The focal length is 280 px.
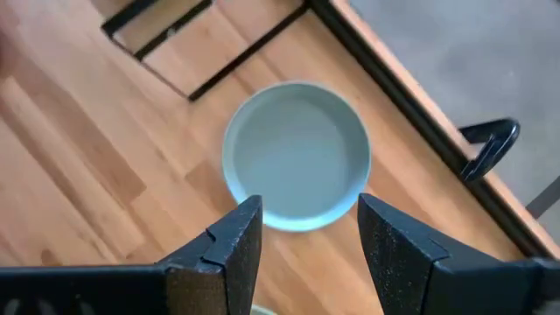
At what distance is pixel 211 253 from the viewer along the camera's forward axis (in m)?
0.06

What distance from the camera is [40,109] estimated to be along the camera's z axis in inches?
14.54

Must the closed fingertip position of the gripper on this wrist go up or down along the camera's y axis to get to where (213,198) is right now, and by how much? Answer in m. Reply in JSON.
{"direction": "down", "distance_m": 0.034}

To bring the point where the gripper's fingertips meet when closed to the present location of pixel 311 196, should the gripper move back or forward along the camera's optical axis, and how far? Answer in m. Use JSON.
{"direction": "forward", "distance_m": 0.264}

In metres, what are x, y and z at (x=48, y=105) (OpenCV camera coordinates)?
(-0.312, -0.069, 0.370)

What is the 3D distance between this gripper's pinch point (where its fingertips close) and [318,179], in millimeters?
269

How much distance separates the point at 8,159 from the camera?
364 mm

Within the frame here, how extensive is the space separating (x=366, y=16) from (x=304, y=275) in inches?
49.44

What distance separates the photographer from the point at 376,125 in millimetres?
382

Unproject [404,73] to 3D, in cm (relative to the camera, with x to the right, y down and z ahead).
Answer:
(15.9, -11.3, 37.6)

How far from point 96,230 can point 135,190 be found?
0.07 meters

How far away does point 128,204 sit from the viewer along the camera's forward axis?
366mm

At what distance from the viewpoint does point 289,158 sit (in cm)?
37.6

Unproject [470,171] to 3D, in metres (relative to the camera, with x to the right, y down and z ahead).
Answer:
(0.236, 0.017, 0.360)

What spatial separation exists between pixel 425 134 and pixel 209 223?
0.31 m

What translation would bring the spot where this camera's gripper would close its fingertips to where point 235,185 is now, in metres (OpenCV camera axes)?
(-0.073, 0.016, 0.254)

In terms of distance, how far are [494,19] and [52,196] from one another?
5.625 feet

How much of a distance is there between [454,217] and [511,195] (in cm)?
7.9

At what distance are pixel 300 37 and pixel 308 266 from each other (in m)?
0.31

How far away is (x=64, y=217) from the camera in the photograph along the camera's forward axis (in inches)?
14.27

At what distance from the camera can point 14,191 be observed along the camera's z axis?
1.188 ft

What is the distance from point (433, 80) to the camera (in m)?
1.27
